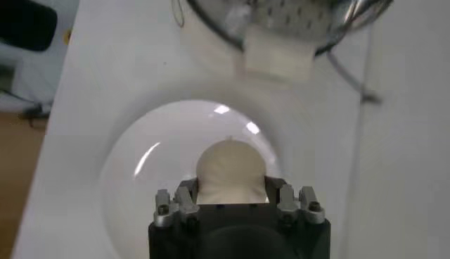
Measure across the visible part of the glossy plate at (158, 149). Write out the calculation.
Physical size: about 29.3 cm
Edges: (102, 213), (251, 121)
Apparent size = sqrt((251 - 102)^2 + (213 - 121)^2) = 175 px
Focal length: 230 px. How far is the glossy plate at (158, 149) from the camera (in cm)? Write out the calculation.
Distance = focal length * physical size / apparent size = 230 * 29.3 / 175 = 38.5 cm
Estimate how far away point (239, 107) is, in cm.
45.1
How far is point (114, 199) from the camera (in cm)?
37.4
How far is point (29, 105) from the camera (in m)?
0.822
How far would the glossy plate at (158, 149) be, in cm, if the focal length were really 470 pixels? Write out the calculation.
Distance = focal length * physical size / apparent size = 470 * 29.3 / 175 = 78.7 cm
